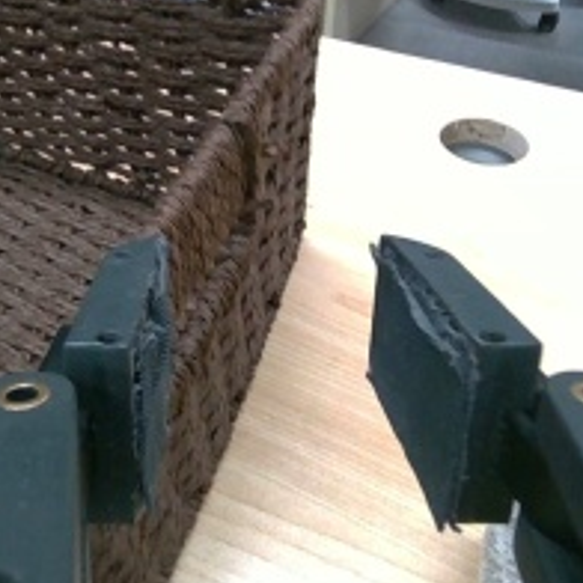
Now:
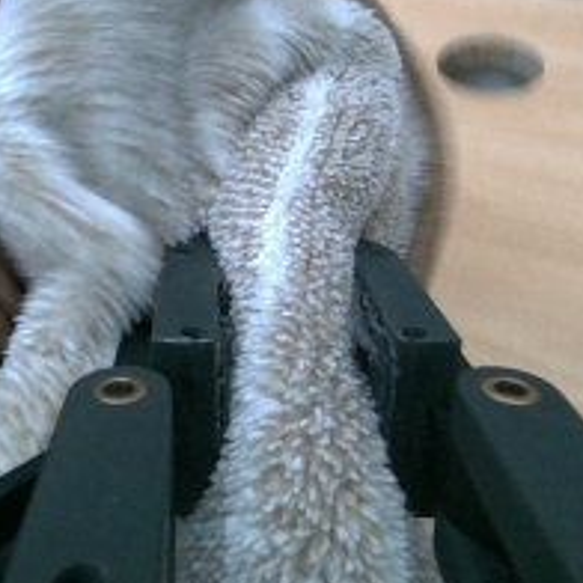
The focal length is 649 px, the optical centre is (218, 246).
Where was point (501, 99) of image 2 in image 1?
[493, 173]
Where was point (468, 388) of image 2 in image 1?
on the gripper
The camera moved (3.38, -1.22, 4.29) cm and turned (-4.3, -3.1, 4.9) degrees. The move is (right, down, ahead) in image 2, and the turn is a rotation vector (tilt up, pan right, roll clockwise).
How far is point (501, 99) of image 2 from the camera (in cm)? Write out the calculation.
In image 1: (493, 173)
Lens distortion: small
Corrected for the turn = (493, 173) rotated by (4.3, 3.1, -4.9) degrees = (530, 95)
Disparity in x = 530 - 501 = 29 px
Pixels from centre = 530 - 218 = 312 px
Depth = (focal length · move right - pixels from centre · move ahead) / disparity = (649 · 3.38 - 312 · 4.29) / 29 = (2193.62 - 1338.48) / 29 = 855.14 / 29 = 29.5 cm
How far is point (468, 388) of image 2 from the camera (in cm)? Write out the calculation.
In image 1: it moves with the camera, so can't triangulate
Estimated depth ≈ 7.2 cm
